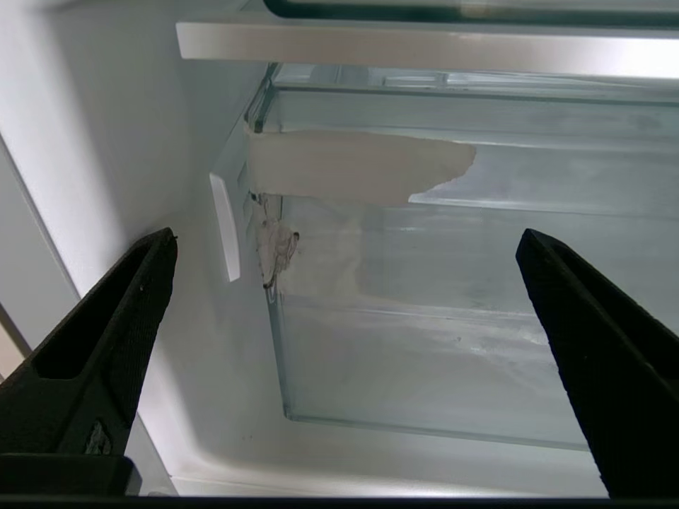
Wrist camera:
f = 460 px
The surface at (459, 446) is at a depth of 21.0 centimeters.
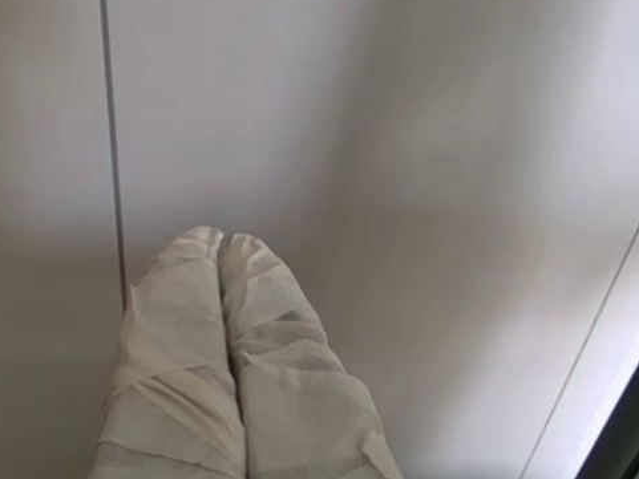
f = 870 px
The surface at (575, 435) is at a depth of 104.6 centimeters.
